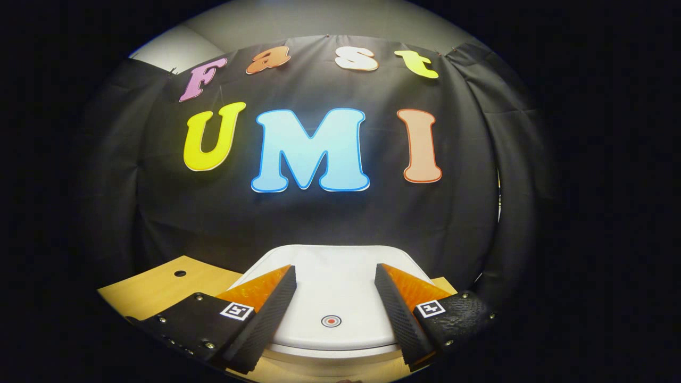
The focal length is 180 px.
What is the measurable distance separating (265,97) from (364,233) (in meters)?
0.631

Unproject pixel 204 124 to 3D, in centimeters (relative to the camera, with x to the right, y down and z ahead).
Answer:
(-53.3, -32.0, 45.4)

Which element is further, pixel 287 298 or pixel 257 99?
pixel 257 99

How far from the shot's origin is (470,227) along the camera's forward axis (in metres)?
0.491

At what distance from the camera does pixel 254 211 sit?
0.478 m

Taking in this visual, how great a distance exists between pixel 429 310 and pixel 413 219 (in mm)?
472

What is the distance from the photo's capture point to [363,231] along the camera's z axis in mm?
488

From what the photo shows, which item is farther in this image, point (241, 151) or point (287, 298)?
point (241, 151)

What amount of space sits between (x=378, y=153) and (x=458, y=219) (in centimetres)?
39.2

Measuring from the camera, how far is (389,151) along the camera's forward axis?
48.9 cm

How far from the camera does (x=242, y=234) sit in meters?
0.478

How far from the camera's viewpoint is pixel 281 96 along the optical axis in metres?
0.478

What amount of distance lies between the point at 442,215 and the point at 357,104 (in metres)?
0.510

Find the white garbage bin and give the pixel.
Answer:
(335, 287)

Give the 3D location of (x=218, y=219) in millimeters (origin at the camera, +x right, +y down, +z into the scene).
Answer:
(-409, 94, 473)

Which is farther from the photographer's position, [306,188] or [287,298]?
[306,188]

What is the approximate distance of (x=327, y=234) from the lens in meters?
0.485

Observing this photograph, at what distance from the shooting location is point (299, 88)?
1.577ft
